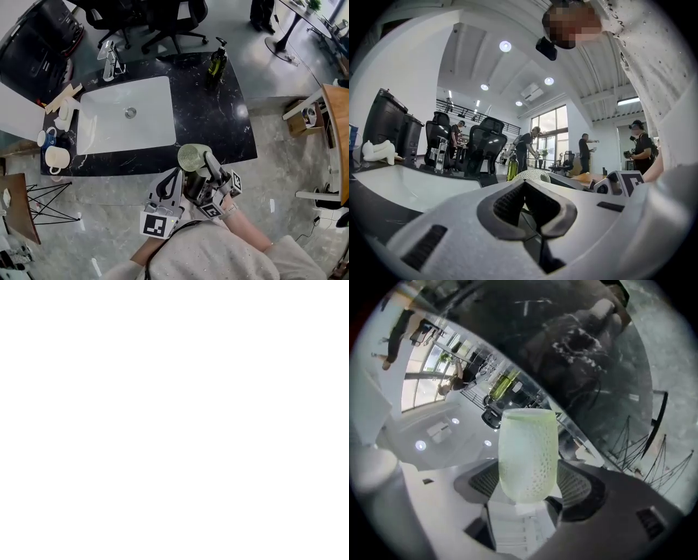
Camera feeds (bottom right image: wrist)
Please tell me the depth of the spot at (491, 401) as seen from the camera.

38.1 centimetres

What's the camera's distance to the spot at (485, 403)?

94.0 centimetres

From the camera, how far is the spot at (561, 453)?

128.1 centimetres

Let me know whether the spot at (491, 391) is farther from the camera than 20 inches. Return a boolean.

false

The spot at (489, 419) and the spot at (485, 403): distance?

19.7 centimetres

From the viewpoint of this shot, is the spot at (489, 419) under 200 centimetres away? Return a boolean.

true

